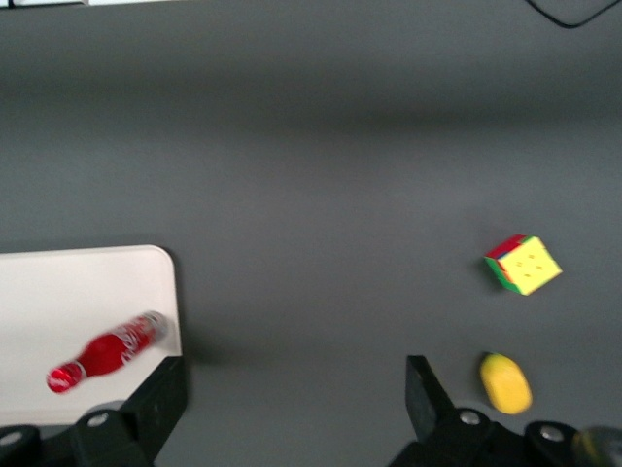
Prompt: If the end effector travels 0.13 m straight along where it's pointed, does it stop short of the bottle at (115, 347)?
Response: yes

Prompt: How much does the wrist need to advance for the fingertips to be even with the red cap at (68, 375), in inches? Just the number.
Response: 8.6

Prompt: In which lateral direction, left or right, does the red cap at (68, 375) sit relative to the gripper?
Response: left

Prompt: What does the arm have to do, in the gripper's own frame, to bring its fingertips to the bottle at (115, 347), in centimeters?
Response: left: 23.3, down: 12.1 and forward: 27.8

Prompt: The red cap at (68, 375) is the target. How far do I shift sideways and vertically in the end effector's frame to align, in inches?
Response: left: 9.9 and down: 4.9

